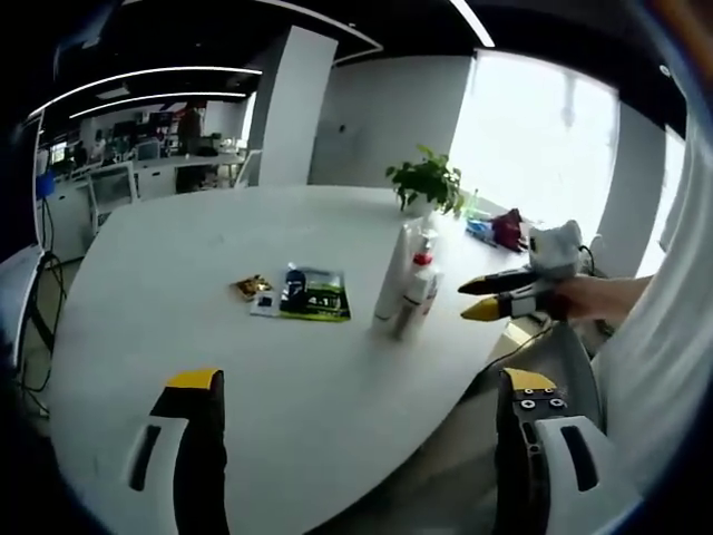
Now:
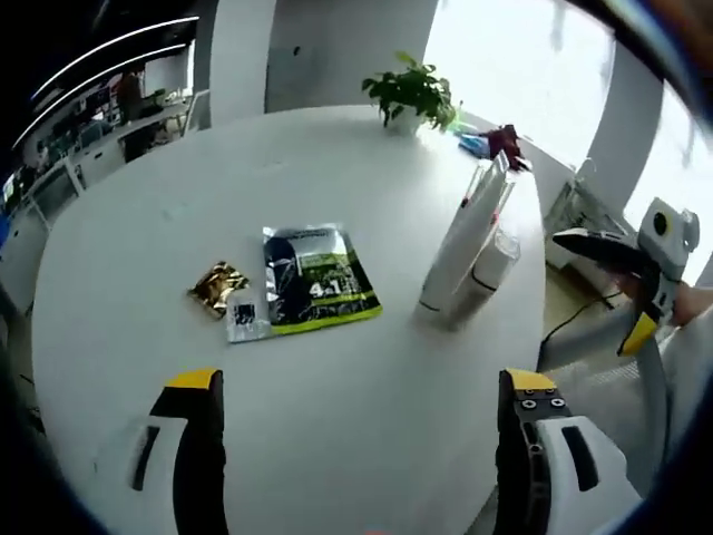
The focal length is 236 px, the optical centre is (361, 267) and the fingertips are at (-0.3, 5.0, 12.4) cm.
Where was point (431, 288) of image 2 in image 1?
[379, 301]
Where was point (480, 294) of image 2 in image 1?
[409, 308]
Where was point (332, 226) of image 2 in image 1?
[334, 271]
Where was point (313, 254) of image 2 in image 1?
[317, 283]
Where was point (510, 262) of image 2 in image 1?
[427, 284]
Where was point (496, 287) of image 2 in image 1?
[419, 302]
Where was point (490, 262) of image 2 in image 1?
[413, 284]
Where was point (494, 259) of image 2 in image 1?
[415, 282]
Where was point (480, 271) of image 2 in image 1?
[408, 292]
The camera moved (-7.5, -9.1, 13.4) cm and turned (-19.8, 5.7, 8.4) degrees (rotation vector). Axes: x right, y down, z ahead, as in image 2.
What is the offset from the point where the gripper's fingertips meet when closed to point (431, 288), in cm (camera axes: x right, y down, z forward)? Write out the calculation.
Match in image 1: (379, 301)
Lens distortion: small
Without the rotation = (379, 301) rotated by (19.8, -5.7, -8.4) degrees = (354, 217)
Shift in x = 354 - 431 = -77 px
Pixels from centre = 354 - 361 = -7 px
Depth = (focal length × move right - pixels from centre × move ahead) / shift = (236 × (-7.5) - (-7) × 13.4) / (-77) = (-1770 - (-93.8)) / (-77) = -1676.2 / (-77) = 21.8 cm
Right of the camera ≈ 6.7 cm
Down from the camera ≈ 2.0 cm
From the fingertips = (right, down, depth) - fingertips = (6.7, 2.0, 21.8) - (-0.3, 5.0, 12.4) = (7.0, -3.0, 9.4) cm
If I closed now, would that point be between the fingertips? no
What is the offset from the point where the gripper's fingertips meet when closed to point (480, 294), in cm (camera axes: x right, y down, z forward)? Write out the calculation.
Match in image 1: (409, 308)
Lens distortion: too large to triangulate
Depth ≈ 19.9 cm
Right of the camera ≈ 11.1 cm
Down from the camera ≈ 2.6 cm
From the fingertips = (right, down, depth) - fingertips = (11.1, 2.6, 19.9) - (-0.3, 5.0, 12.4) = (11.4, -2.4, 7.5) cm
If I closed now, would that point be between the fingertips? no
